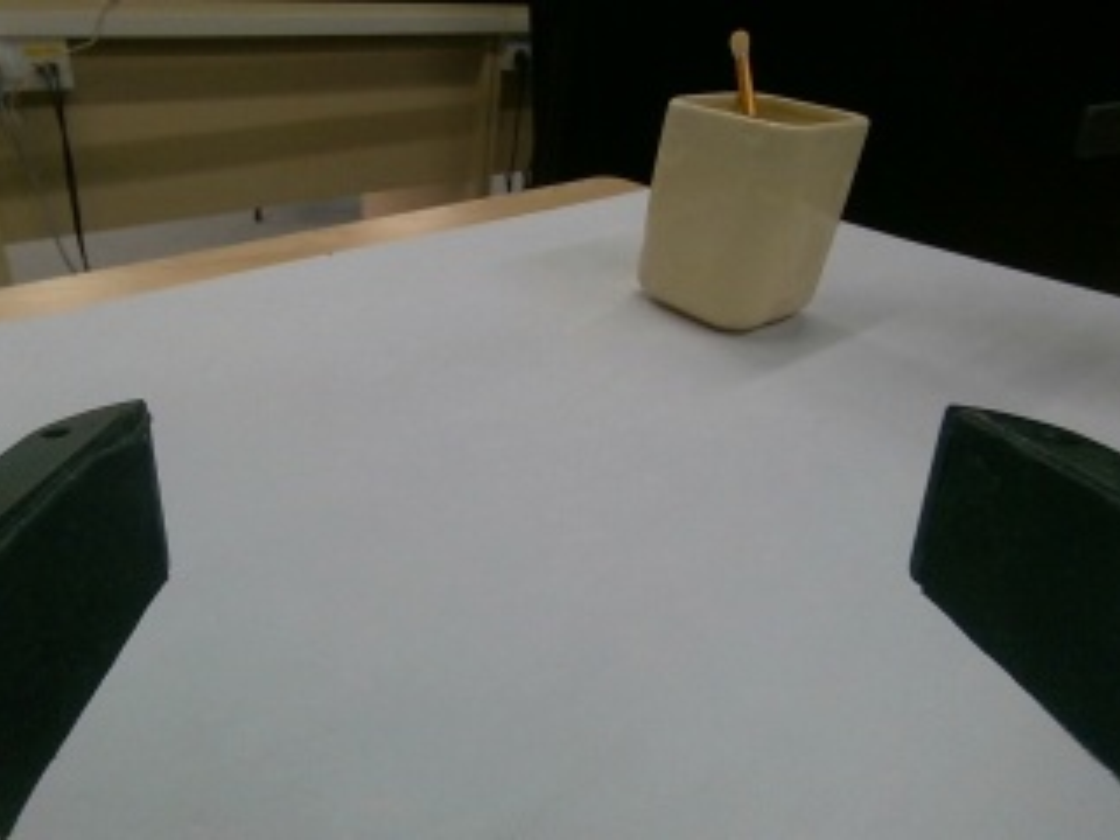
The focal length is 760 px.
* **the cup at [750, 208] real width (mm):** 99
